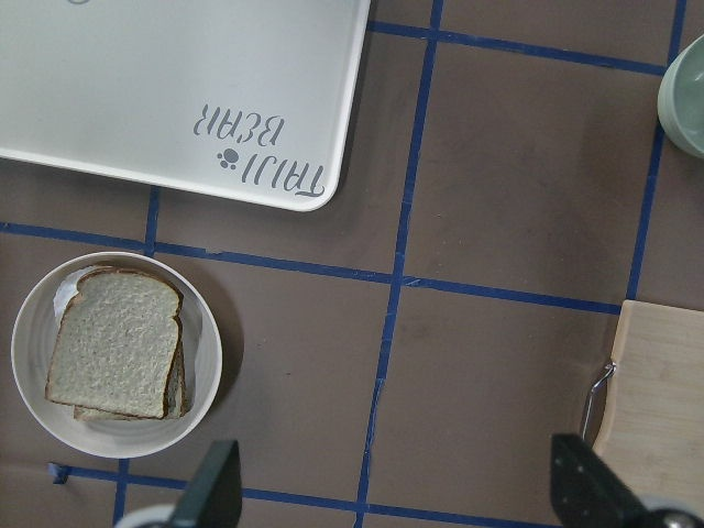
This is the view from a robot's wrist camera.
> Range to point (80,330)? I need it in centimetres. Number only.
46.1
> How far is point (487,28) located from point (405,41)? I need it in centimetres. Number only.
8.0
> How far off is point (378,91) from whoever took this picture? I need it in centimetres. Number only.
49.2
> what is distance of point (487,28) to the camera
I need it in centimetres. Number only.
48.9
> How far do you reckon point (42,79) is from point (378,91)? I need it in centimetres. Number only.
32.0
